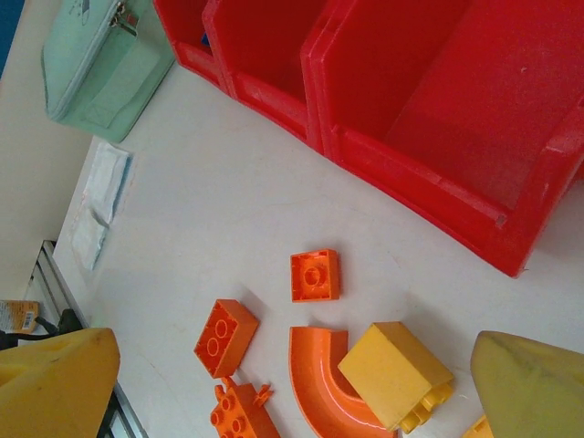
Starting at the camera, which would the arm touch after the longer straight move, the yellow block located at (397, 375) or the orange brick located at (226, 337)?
the orange brick
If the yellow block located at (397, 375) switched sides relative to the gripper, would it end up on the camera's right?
no
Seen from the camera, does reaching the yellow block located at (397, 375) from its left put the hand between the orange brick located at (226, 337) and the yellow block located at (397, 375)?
yes
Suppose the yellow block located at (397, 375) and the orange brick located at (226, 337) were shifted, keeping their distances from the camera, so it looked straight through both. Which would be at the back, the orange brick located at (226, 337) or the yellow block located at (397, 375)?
the orange brick
